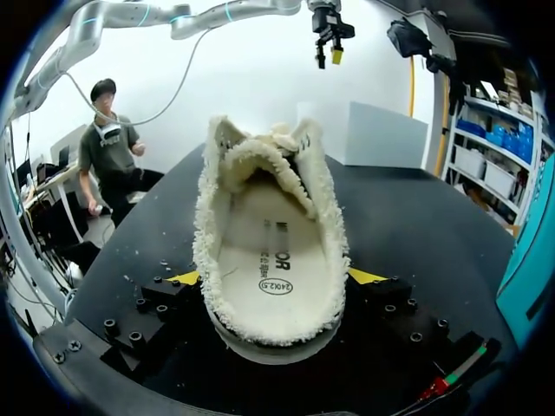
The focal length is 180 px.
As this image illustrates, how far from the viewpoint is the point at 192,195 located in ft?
0.780

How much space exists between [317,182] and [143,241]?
6.83 inches

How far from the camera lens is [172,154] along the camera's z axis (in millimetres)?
1400

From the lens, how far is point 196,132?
134.9cm

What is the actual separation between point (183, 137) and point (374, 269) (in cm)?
163.9

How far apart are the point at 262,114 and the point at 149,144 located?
41.66 inches

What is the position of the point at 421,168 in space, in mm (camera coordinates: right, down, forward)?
(428, -110, 420)

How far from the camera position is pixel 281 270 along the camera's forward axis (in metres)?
0.098

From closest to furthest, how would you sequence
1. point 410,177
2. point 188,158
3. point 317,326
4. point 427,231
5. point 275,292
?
point 317,326 → point 275,292 → point 427,231 → point 410,177 → point 188,158

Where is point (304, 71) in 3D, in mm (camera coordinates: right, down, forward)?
(221, -1119, 1224)

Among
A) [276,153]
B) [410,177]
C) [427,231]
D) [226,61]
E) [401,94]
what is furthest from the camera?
[401,94]

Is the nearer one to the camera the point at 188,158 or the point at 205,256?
the point at 205,256

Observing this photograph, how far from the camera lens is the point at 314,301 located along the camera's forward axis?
0.077m

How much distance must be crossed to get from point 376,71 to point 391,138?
62.28 inches

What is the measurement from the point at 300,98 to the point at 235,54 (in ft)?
2.222

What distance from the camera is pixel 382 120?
13.08 inches

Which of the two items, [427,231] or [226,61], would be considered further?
[226,61]

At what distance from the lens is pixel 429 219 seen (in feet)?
0.618

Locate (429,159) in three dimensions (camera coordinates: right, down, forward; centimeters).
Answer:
(176.2, -53.9, 154.4)

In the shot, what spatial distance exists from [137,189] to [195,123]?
27.99 inches

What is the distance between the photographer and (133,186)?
1023 millimetres

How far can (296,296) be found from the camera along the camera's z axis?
81 millimetres

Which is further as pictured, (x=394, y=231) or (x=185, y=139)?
(x=185, y=139)
